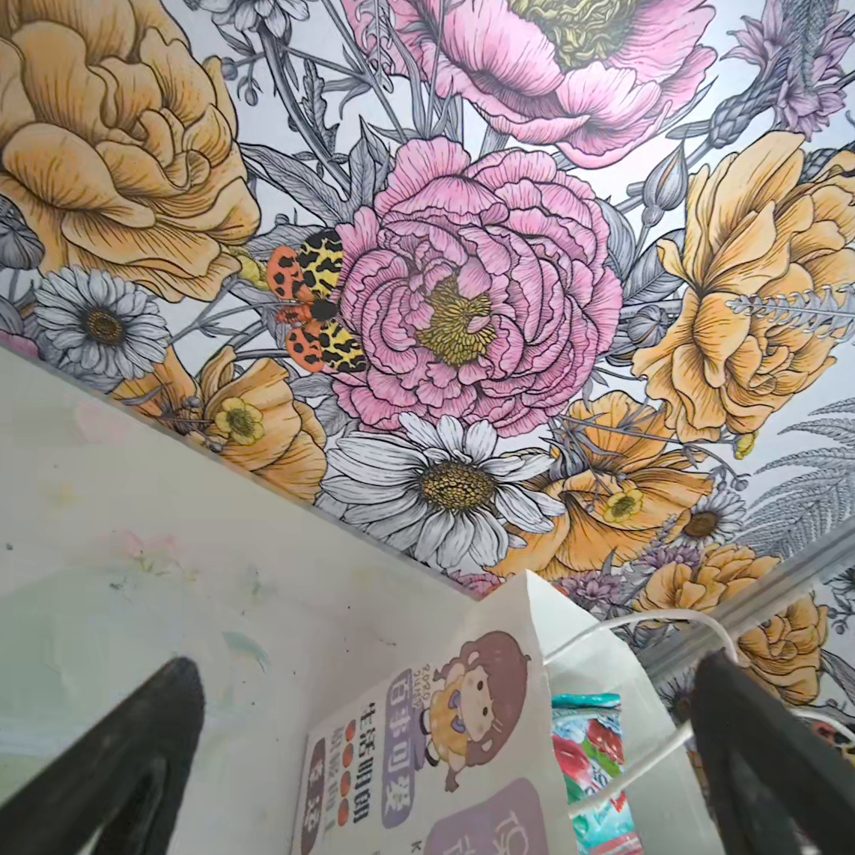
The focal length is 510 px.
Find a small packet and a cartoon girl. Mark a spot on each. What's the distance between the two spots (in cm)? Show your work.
Small packet: pixel (585, 714), depth ~ 34.0 cm
Cartoon girl: pixel (481, 683), depth ~ 32.6 cm
Difference in the image plane ~ 7.7 cm
Depth difference = 34.0 - 32.6 = 1.4 cm
Straight-line distance = sqrt(difference in the image plane**2 + depth difference**2) = sqrt(7.7**2 + 1.4**2) = 7.8 cm
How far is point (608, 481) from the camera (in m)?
0.719
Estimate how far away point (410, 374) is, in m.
0.603
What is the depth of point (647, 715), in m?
0.378
